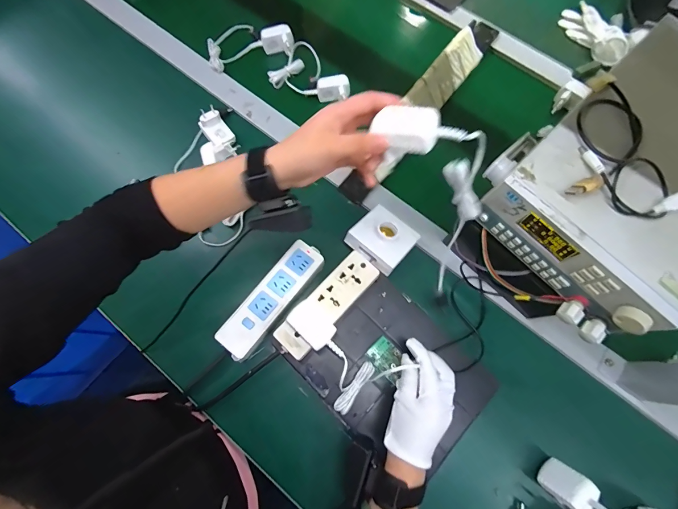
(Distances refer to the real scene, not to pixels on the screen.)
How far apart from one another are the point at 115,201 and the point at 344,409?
371 millimetres

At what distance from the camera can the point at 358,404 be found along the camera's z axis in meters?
0.452

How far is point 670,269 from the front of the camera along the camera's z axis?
32.6cm

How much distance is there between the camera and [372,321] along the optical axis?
1.604 feet

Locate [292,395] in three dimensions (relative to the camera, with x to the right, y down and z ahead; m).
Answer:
(-0.068, 0.204, 0.475)

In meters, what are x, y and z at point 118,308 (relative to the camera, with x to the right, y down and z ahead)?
(-0.316, 0.077, 0.468)

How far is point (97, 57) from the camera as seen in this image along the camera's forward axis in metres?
0.733

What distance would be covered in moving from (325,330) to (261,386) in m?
0.143

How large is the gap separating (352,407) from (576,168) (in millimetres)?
394

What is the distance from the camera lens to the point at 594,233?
0.336 metres

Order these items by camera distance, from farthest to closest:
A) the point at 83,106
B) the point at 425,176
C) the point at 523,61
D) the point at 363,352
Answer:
the point at 83,106
the point at 523,61
the point at 425,176
the point at 363,352

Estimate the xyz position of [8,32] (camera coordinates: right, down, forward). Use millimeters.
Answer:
(-660, -442, 652)

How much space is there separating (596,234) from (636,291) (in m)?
0.066

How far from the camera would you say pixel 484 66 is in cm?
68.4

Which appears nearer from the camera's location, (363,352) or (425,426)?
(425,426)

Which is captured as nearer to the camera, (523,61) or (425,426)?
(425,426)

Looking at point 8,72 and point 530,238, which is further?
point 8,72

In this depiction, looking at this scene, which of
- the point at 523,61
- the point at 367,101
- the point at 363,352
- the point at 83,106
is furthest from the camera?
the point at 83,106

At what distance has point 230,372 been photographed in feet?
1.567

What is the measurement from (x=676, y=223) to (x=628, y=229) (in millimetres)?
52

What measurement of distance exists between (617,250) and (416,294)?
0.242m

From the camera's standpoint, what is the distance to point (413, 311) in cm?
48.7

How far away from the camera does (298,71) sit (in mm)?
647
